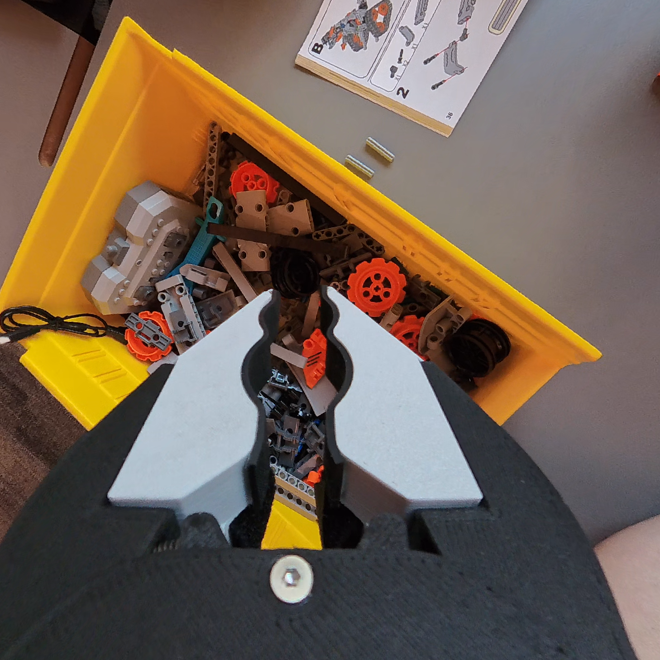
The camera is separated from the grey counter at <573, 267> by ten inches.
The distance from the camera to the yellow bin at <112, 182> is nine inches.
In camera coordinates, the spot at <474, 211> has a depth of ten inches.
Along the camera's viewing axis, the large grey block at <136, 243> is ten inches out.
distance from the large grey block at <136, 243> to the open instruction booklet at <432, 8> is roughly ten inches
